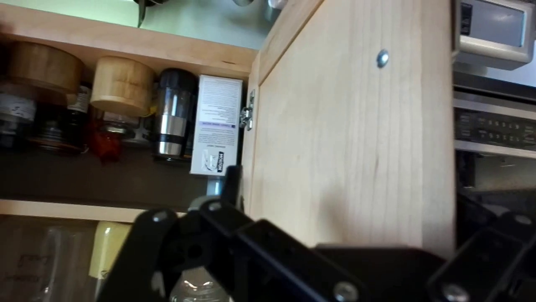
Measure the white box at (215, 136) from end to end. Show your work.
Physical span ≈ 16.2 cm
Edge pixels: (212, 175), (222, 77)
Span in the image = √((222 − 212)² + (175 − 77)²) = 99 px
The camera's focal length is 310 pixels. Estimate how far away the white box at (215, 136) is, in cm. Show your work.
Depth = focal length × physical span / span in the image = 310 × 16.2 / 99 = 50.7 cm
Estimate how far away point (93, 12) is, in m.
0.748
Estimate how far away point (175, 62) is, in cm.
47.0
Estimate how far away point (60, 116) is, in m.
0.578
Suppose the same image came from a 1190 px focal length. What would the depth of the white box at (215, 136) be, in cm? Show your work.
Depth = focal length × physical span / span in the image = 1190 × 16.2 / 99 = 194.7 cm
